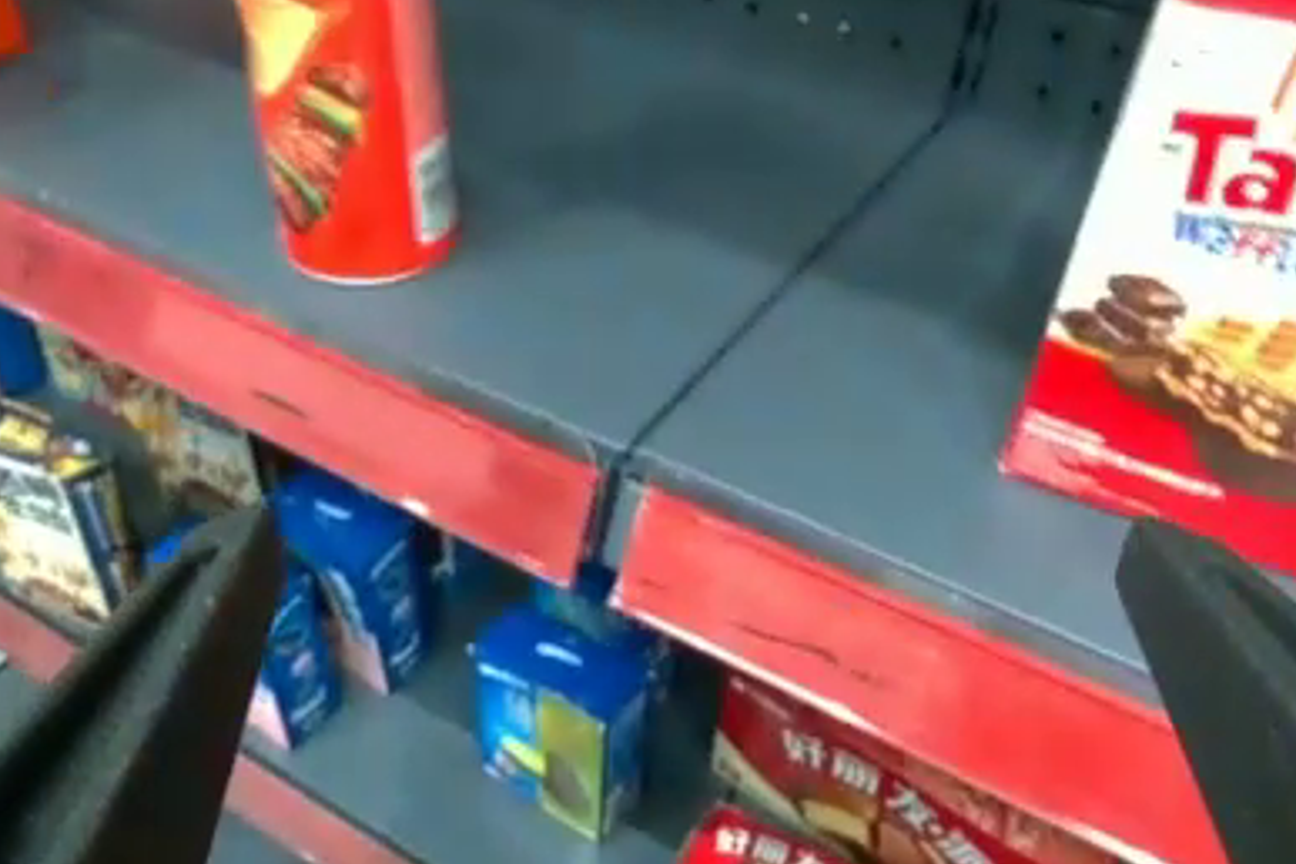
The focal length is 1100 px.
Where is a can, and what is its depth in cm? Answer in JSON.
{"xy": [336, 25], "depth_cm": 33.1}
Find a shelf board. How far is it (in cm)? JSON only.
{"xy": [892, 577], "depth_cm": 31.1}
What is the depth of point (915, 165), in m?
0.467
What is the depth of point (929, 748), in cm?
30.7
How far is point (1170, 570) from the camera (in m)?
0.111
